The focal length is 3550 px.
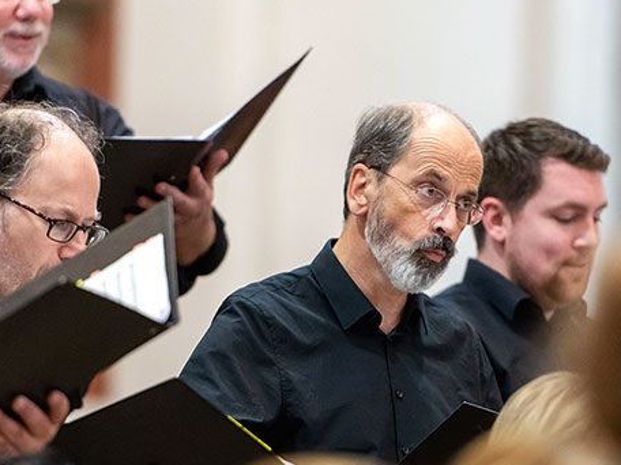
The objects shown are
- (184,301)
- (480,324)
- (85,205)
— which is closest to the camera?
(85,205)

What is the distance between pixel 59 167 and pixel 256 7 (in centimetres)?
633

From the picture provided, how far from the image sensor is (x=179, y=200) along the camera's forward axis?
7.68m

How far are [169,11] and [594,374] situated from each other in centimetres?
997

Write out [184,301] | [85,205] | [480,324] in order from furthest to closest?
1. [184,301]
2. [480,324]
3. [85,205]

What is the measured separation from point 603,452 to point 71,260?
199cm

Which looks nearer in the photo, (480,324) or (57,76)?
(480,324)

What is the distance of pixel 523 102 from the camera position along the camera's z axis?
13257 millimetres

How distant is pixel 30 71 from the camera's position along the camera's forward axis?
8.55 metres

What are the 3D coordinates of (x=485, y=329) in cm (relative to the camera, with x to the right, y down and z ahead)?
(43, 24, 864)

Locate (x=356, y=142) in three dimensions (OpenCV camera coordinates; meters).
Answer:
(0.10, -0.20, 7.96)

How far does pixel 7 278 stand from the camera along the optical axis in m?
6.37

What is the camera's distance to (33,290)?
16.2 ft

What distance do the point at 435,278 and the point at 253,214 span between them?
508cm

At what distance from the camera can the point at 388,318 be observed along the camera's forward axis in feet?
24.6

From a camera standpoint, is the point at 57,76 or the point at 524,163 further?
the point at 57,76

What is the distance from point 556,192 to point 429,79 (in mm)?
3687

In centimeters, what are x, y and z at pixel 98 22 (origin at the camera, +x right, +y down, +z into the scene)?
(-77, -76, 1281)

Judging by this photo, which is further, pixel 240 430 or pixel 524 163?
pixel 524 163

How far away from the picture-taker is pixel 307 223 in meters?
12.4

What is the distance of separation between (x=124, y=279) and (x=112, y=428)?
432mm

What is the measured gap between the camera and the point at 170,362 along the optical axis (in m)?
12.2

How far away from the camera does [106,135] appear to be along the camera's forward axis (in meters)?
8.41
